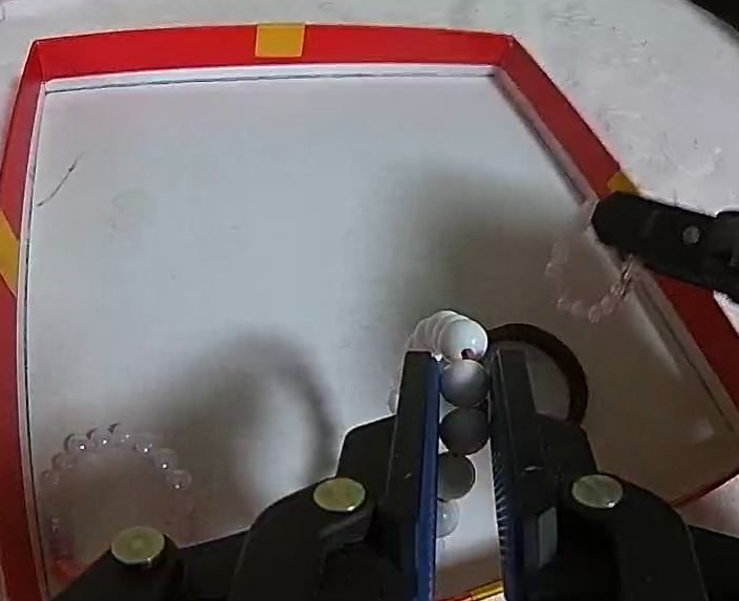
How much farther than the surface at (x=241, y=437) is the surface at (x=433, y=281) from the camera, in millimeters? Use a full sentence.
Answer: The depth offset of the surface at (x=433, y=281) relative to the surface at (x=241, y=437) is 53 mm.
in the picture how much farther away the surface at (x=724, y=78) is than the surface at (x=561, y=505)
(Unit: millimeters) Use a full sentence.
Answer: The depth gap between the surface at (x=561, y=505) and the farther surface at (x=724, y=78) is 405 mm.
quick q: the surface at (x=450, y=35) under 670 mm from the cam? Write 1 for yes and 0 for no.
Answer: 1
Is the surface at (x=110, y=220) nearer to the point the photo was taken from than the surface at (x=502, y=367)? Write 1 for yes and 0 for no.
Answer: 0
